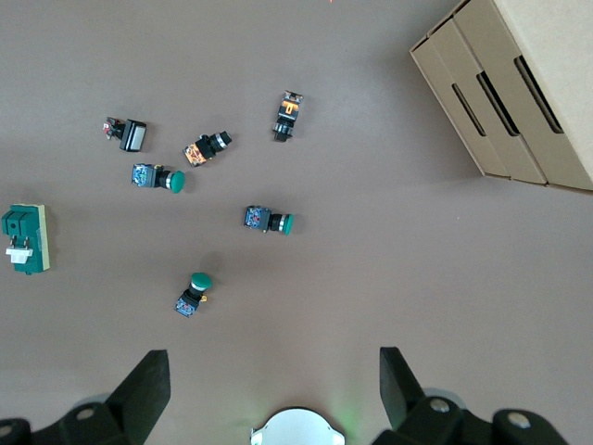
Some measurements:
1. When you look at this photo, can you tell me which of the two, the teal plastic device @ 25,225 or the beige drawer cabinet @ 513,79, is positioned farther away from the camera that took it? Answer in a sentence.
It's the teal plastic device.
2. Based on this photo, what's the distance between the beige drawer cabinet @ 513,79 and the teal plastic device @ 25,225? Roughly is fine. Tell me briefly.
Roughly 29 inches in a straight line.
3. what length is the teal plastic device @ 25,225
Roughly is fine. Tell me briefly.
Roughly 5 inches.
